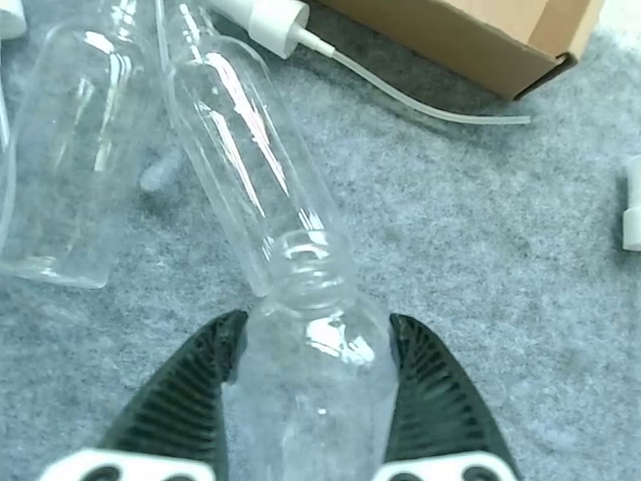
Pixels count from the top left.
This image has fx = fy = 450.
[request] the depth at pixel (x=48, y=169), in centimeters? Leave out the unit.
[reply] 17.1
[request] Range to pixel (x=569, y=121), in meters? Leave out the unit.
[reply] 0.211
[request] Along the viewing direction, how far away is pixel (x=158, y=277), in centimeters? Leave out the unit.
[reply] 18.4
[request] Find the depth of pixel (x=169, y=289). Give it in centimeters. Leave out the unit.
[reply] 18.4
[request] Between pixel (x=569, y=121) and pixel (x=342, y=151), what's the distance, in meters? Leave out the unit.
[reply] 0.108
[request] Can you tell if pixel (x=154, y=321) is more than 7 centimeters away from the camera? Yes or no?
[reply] Yes
